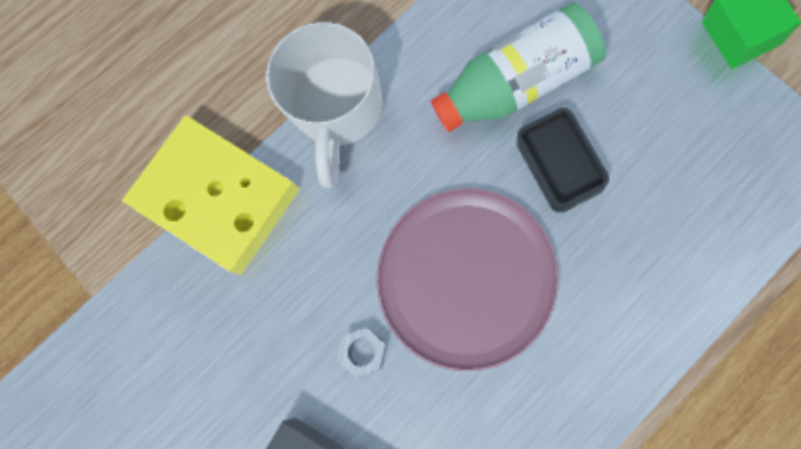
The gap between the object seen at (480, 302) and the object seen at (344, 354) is 9 mm.
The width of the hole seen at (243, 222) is 16 mm.
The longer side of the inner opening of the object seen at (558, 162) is 67 mm.
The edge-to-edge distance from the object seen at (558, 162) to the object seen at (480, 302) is 17 mm.
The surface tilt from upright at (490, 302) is 90 degrees.
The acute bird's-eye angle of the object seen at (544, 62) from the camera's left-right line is 30 degrees.
